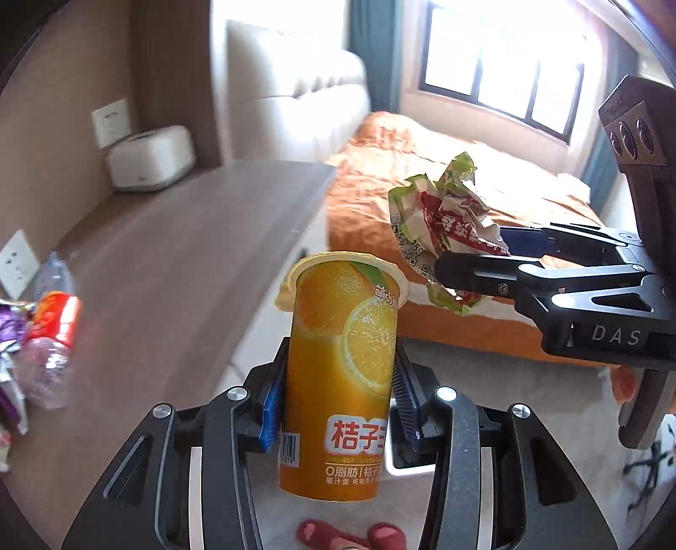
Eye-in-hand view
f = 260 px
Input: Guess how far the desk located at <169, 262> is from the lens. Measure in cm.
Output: That's 22.3 cm.
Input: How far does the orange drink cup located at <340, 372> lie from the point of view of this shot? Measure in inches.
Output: Looks like 3.1 in.
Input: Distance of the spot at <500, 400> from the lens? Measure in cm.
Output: The spot at <500, 400> sits about 87.0 cm away.
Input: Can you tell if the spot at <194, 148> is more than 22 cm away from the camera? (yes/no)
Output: Yes
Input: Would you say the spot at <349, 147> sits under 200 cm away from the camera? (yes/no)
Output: Yes
